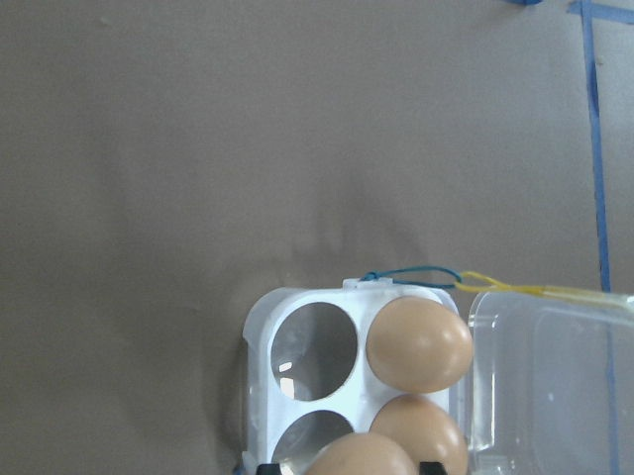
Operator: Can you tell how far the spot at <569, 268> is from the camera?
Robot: 32.0 centimeters
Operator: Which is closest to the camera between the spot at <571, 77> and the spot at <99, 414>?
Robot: The spot at <99, 414>
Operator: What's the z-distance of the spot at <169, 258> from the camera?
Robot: 20.7 centimeters
